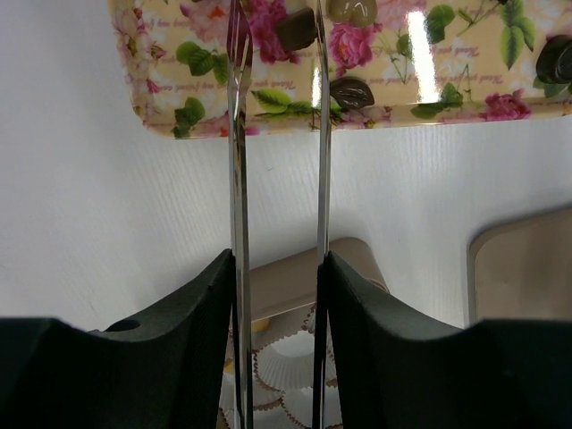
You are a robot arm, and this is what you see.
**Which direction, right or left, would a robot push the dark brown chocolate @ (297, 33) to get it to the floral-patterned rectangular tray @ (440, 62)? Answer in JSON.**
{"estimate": "right"}

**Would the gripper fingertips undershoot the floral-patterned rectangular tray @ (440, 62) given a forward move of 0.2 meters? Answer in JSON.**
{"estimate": false}

